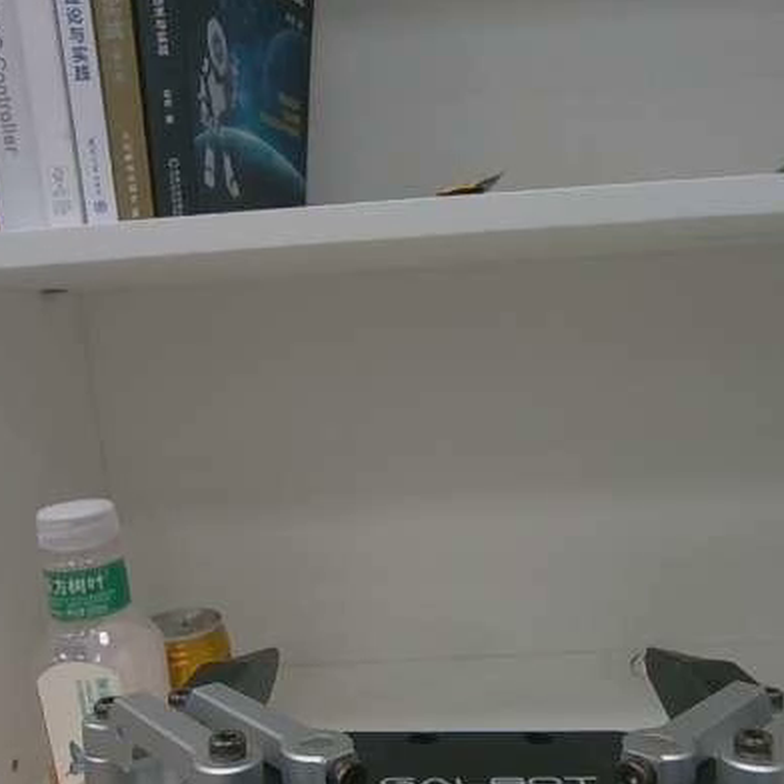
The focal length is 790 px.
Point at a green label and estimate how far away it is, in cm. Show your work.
Position in the image: (81, 593)
Endpoints: (85, 569), (92, 617)
Size in the image = sqrt((92 - 85)**2 + (617 - 569)**2) = 49 px
Real size ~ 2.6 cm
Distance = focal length * real size / size in the image = 790 * 2.6 / 49 = 41.9 cm
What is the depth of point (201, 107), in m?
0.437
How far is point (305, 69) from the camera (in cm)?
57.6
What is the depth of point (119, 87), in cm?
42.0
